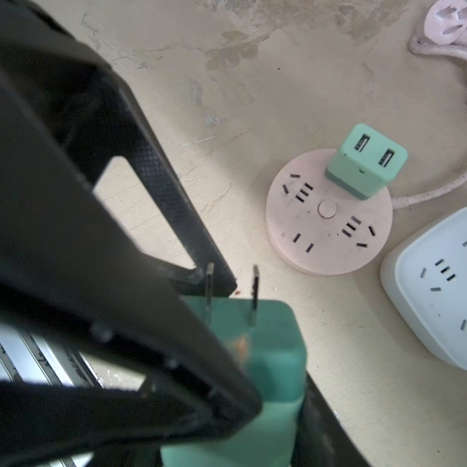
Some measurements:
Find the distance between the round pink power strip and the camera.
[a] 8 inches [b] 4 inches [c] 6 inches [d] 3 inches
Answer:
[a] 8 inches
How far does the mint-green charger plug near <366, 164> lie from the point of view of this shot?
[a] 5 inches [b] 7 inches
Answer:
[b] 7 inches
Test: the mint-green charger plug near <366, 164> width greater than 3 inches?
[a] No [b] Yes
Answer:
[a] No
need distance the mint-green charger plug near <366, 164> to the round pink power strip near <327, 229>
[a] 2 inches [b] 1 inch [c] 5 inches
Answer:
[a] 2 inches
